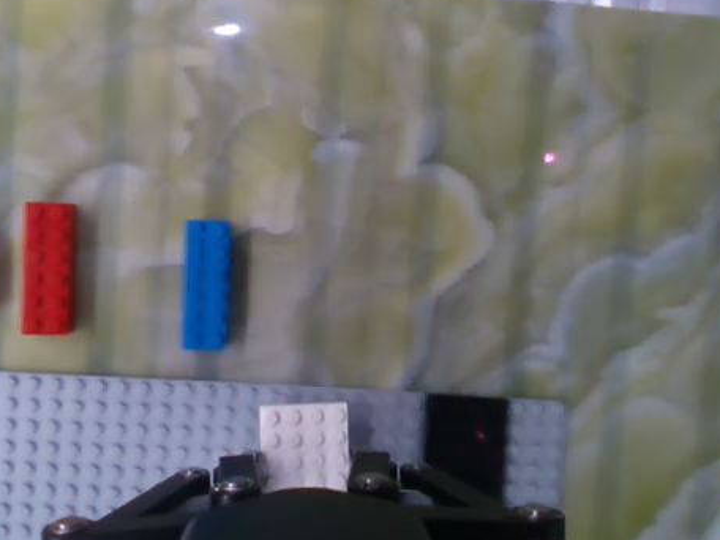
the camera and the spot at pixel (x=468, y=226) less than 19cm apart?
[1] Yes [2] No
2
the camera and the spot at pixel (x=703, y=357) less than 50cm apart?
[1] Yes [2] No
1
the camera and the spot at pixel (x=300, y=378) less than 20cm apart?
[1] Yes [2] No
2
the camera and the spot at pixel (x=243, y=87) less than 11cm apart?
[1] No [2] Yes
1
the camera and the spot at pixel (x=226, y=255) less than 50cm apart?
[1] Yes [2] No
1
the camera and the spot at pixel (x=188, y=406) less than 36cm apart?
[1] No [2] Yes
2
